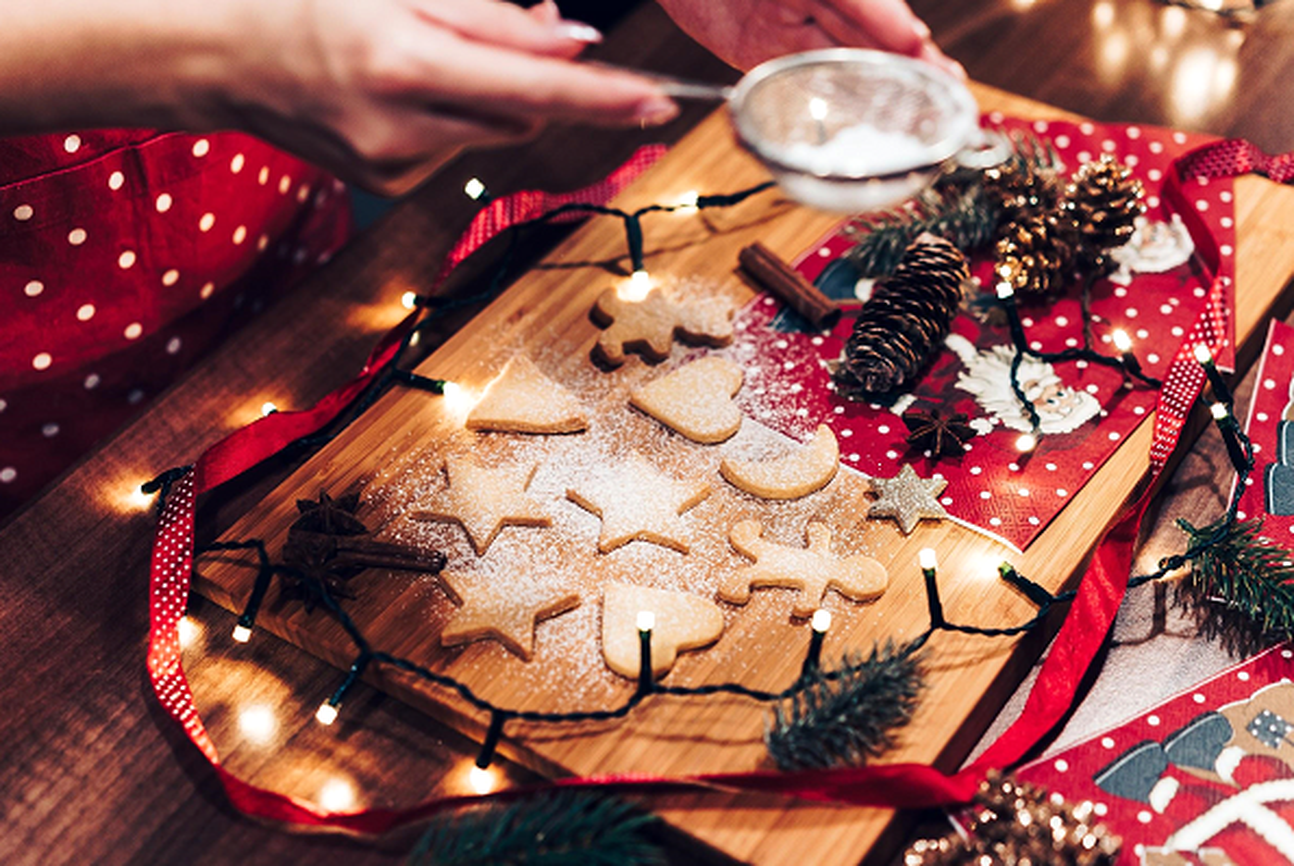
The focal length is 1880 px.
Confirm or deny: the heart-shaped cookie at [668, 627] is wider than 0.03 m. True or false?
true
Tell which is farther away: the heart-shaped cookie at [668, 627] or the cinnamon stick at [788, 286].
cinnamon stick
Before I pick it up, is the fir sprig at [847, 710] wider than 0.087 m? True or false?
false
how wide the pine cone at [903, 318] is (metres)?
0.042
How wide is the cinnamon stick at [788, 286] where the fingers would close on it (metres)?
0.016
From the camera, how far is the pine cone at [903, 318] (metres)?
0.931
Straight-line distance, the heart-shaped cookie at [668, 627] to the pine cone at [903, 318] (metres)?
0.213
How far into the scene is the fir sprig at [847, 710], counting from the camera (metres)?
0.791
